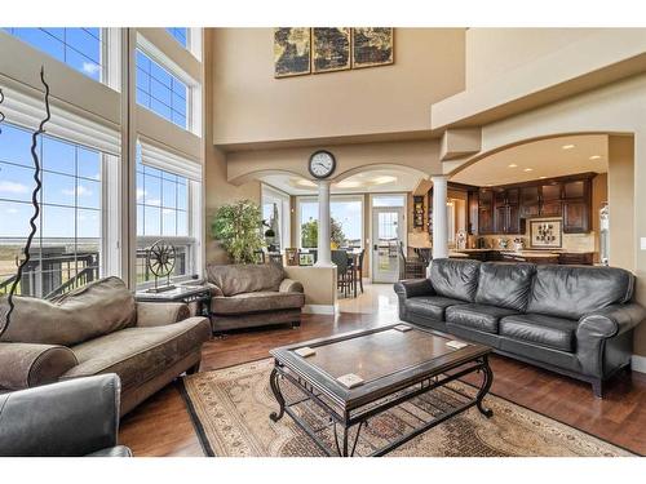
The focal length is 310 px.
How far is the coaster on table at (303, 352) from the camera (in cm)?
198.5
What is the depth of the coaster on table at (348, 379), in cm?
159.3
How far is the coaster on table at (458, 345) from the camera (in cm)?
212.7
